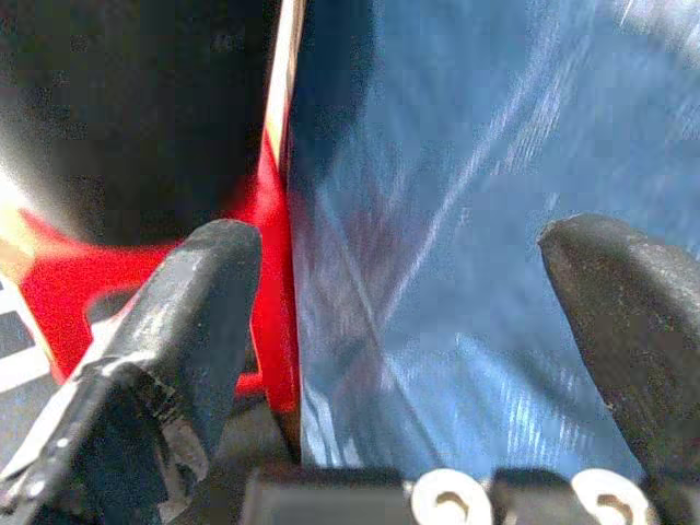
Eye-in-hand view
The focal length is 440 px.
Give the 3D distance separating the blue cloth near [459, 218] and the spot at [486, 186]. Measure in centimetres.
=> 2.2
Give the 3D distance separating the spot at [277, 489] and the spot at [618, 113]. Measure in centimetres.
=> 14.3
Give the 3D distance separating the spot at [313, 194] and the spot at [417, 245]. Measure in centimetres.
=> 13.5
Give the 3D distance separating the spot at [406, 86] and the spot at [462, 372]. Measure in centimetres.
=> 14.9
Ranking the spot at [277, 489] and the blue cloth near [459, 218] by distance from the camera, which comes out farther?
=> blue cloth near [459, 218]
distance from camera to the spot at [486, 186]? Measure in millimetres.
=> 189
